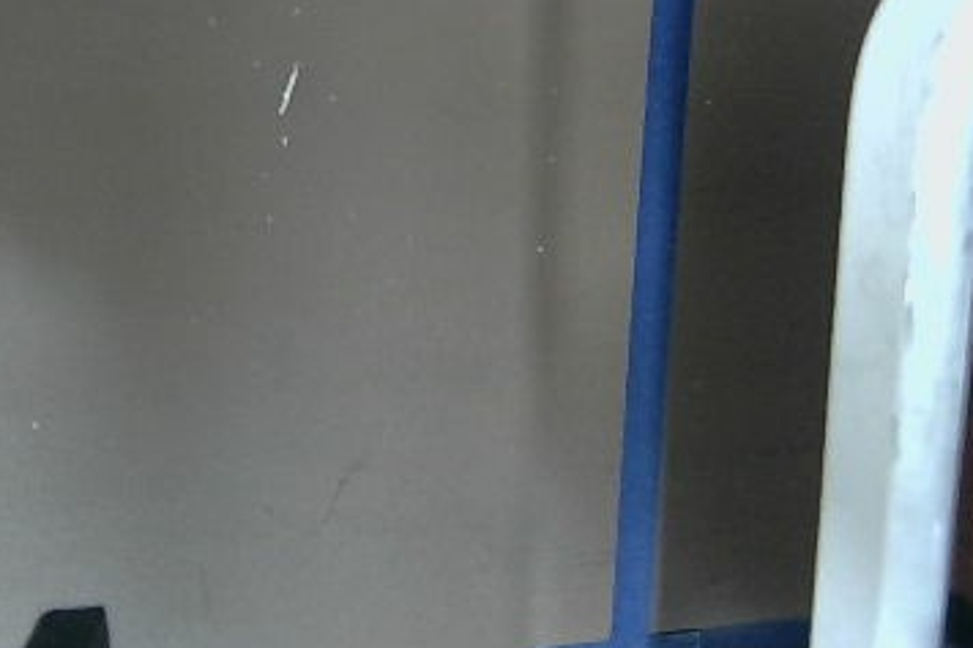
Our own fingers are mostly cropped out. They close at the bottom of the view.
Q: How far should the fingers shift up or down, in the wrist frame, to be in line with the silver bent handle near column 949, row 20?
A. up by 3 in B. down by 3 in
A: A. up by 3 in
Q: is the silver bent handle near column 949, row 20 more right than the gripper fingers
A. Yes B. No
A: A. Yes
